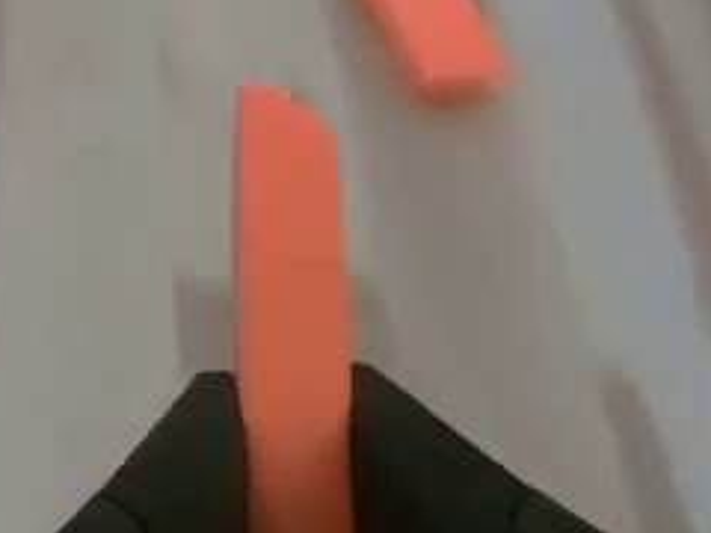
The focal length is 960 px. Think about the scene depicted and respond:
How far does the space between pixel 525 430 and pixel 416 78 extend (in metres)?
0.090

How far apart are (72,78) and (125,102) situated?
0.052 ft

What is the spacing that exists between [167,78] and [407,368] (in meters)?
0.095

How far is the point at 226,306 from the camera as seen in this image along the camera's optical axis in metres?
0.213

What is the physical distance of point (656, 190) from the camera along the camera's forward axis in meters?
0.244

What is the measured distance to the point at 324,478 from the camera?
0.303 feet

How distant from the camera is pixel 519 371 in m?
0.217

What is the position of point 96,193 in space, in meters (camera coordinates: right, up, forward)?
(-0.062, 0.017, 0.221)

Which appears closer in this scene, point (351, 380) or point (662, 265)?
point (351, 380)

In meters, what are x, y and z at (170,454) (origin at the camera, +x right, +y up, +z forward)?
(-0.016, -0.016, 0.081)

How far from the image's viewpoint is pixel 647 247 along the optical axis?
237 millimetres

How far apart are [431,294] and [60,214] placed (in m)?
0.087

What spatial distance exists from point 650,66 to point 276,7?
98mm

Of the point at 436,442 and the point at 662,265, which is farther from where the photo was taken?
the point at 662,265

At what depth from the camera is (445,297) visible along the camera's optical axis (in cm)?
22.3

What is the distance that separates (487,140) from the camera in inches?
9.62

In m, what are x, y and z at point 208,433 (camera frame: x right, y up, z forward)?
(-0.014, -0.015, 0.087)

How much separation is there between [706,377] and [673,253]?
3.1cm

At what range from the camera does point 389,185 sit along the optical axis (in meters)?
0.234

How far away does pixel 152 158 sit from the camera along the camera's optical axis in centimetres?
22.8

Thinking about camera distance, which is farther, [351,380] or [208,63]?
[208,63]
